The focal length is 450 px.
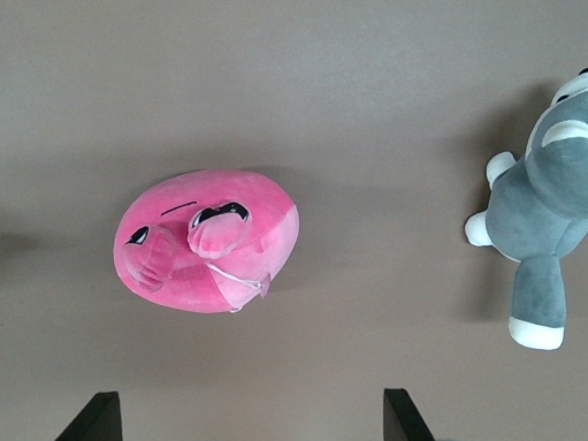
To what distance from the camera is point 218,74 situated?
1.597ft

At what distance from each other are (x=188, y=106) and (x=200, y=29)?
0.266ft

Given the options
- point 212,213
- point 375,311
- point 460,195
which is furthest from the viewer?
point 375,311

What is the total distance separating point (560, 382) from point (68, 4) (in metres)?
0.757

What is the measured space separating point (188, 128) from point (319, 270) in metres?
0.227

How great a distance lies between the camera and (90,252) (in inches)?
20.95

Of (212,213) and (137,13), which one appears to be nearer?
(212,213)

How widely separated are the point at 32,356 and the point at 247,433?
0.305 metres

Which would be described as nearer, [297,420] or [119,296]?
[119,296]

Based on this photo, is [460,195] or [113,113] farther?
[460,195]

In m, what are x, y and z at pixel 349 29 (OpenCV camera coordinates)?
(0.058, -0.203, 0.480)

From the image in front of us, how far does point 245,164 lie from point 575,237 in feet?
1.166

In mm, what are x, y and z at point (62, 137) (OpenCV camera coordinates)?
(-262, -94, 498)

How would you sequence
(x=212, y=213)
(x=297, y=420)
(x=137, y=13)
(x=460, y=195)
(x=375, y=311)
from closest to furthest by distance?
(x=212, y=213)
(x=137, y=13)
(x=460, y=195)
(x=375, y=311)
(x=297, y=420)

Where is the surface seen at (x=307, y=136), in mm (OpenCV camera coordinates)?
(15, -94, 506)

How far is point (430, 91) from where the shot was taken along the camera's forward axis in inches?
19.60

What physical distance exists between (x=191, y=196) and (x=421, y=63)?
0.289 meters

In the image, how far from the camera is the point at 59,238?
527 mm

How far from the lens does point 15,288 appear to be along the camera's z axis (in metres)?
0.540

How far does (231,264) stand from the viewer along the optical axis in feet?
1.283

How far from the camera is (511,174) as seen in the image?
0.473m

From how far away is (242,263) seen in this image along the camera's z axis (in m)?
0.397

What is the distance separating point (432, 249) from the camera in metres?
0.544
